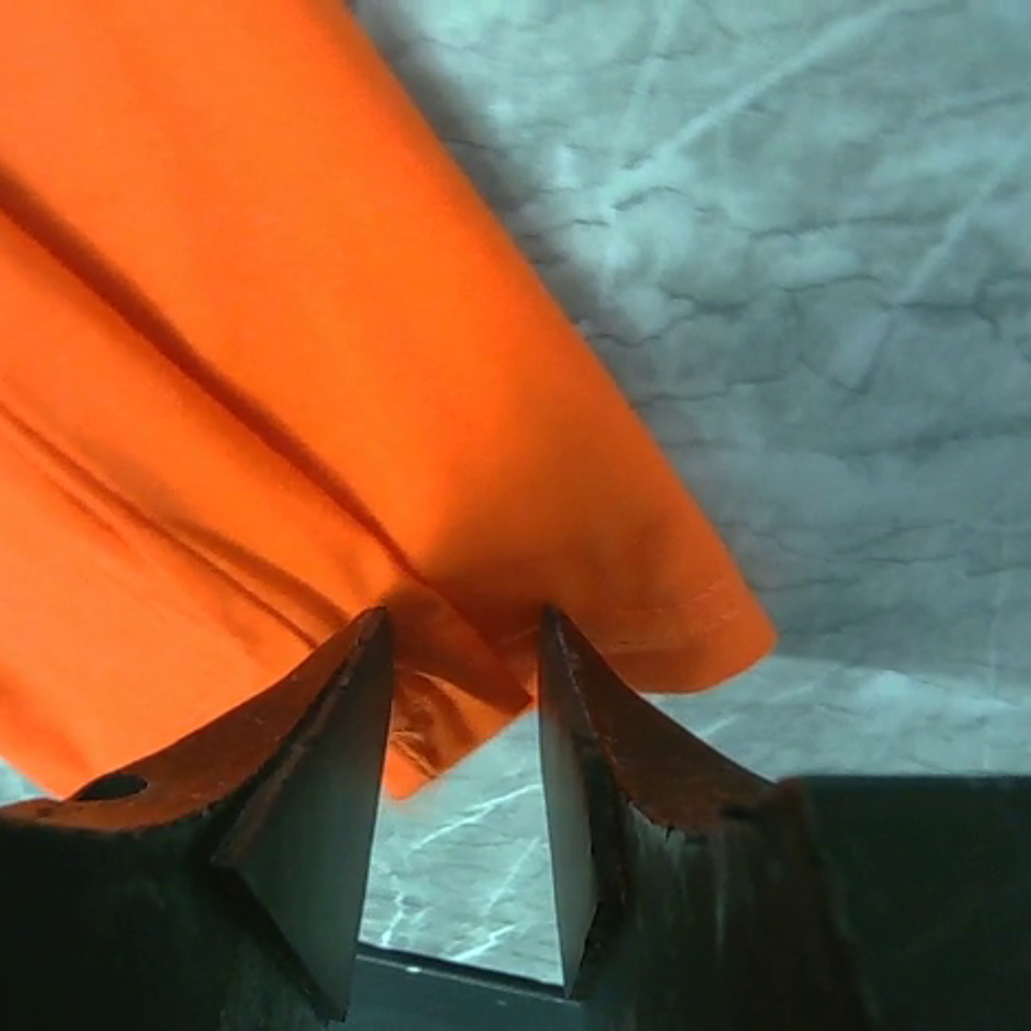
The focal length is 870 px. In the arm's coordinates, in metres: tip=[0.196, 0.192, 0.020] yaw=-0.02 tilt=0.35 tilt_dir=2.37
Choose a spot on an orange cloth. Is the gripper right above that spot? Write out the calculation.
Orange cloth: at (170, 368)
Going straight down, the gripper lands at: (467, 616)
Gap right in the picture ≈ -0.048 m
Gap up in the picture ≈ 0.042 m
Picture right, in the arm's axes = (cos(yaw), sin(yaw)) = (cos(-0.02), sin(-0.02)) = (1.000, -0.020)
Picture up, in the arm's axes = (-sin(yaw), cos(yaw)) = (0.020, 1.000)
Move = gap right * picture right + gap up * picture up = -0.048 * (1.000, -0.020) + 0.042 * (0.020, 1.000) = (-0.047, 0.043) m
New position = tip + move = (0.196, 0.192) + (-0.047, 0.043) = (0.149, 0.235) m
Distance to move = sqrt((-0.047)^2 + 0.043^2) = 0.064 m
Lined up (within 0.02 m)? 0.064 >= 0.02, so no
